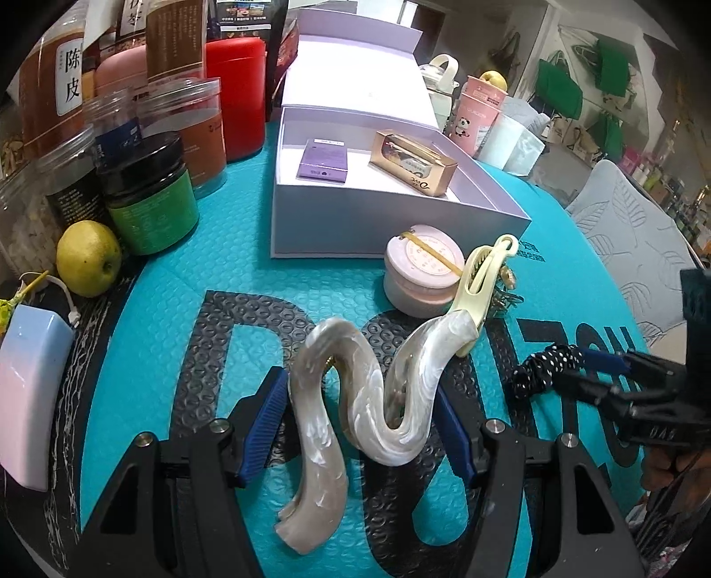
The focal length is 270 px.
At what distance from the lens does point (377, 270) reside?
0.201 m

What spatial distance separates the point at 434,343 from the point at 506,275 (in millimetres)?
116

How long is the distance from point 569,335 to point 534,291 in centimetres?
5.9

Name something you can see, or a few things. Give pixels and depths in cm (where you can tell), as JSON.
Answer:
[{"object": "purple box", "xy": [322, 160], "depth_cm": 26.2}, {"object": "green-yellow fruit", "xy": [89, 258]}, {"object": "gold box", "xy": [413, 162], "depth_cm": 27.8}, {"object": "red canister", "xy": [238, 98], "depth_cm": 21.2}, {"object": "round pink tin", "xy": [422, 275], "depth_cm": 16.0}, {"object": "white cup", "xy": [511, 146], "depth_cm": 42.0}]

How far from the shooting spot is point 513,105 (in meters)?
0.589

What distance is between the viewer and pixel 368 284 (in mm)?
190

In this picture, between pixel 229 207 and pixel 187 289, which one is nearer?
pixel 187 289

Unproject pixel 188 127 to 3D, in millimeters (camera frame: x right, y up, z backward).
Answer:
(-137, 144, -161)

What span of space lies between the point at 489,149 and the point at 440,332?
52.1cm

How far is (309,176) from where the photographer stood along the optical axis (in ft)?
0.850

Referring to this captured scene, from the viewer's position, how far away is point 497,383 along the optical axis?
0.527 ft

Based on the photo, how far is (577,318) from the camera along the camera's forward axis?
0.228 metres

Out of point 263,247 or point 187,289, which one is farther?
point 263,247

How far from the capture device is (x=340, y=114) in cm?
29.3

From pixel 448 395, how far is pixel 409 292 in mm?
81

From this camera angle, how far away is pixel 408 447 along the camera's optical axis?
85 millimetres

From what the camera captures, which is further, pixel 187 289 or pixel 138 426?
pixel 187 289

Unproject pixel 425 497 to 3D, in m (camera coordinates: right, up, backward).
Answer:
(0.036, -0.099, -0.108)
